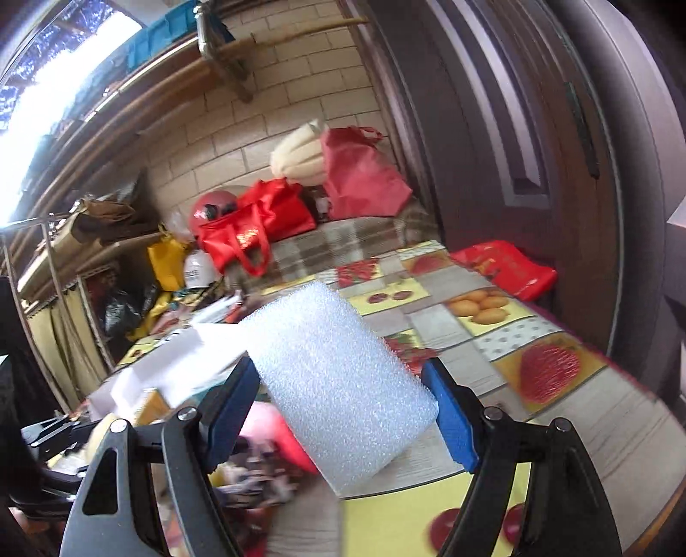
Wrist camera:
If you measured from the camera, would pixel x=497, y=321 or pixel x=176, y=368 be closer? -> Between pixel x=497, y=321 and pixel x=176, y=368, the lens is nearest to pixel x=497, y=321.
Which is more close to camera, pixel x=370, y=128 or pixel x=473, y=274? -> Weighing pixel x=370, y=128 against pixel x=473, y=274 for camera distance, the nearer is pixel x=473, y=274.
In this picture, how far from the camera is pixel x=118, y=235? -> The camera sees pixel x=118, y=235 at a depth of 0.777 m.
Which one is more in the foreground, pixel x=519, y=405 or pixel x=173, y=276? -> In the comparison between pixel x=519, y=405 and pixel x=173, y=276, the closer to the camera is pixel x=519, y=405.
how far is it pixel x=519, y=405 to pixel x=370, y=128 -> As the crow flies, pixel x=519, y=405 to pixel x=370, y=128 is 1.093 m.
